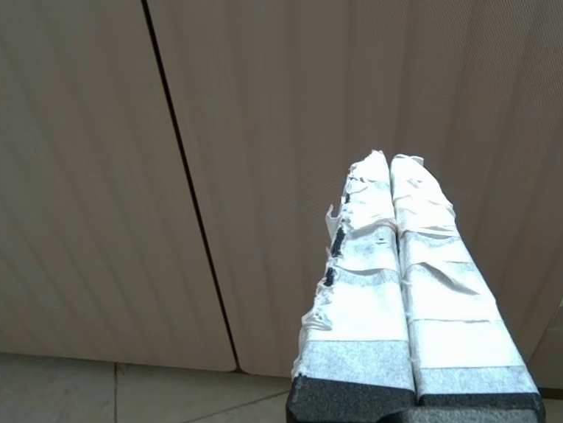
**Report the point-to-point distance between the cabinet door at x=355, y=40 and the point at x=155, y=243. A rough figure will do. Reply in plain English.**
Around 33 centimetres.

**Would you say the cabinet door at x=355, y=40 lies more than 80 centimetres from where the camera is?**
no

**Camera distance of the point at x=308, y=105? A rough figure will do. Reply in plain English.**
Roughly 41 centimetres from the viewpoint.

**What's the distance to the point at x=352, y=4 from the camera position? A rough figure will do. Reply in plain English.**
35 centimetres, roughly.

**Which is nearer to us in this shot, the point at x=141, y=214 or the point at x=402, y=107? Reply in plain English.**
Should be the point at x=402, y=107.

**Of the point at x=465, y=177 and the point at x=27, y=211, which sits deeper in the scene? Reply in plain English.**
Farther: the point at x=27, y=211

**How far into the scene is the point at x=155, y=243, counting from the camera? A rough figure will do. Reply in plain English.**
I'd estimate 57 centimetres.

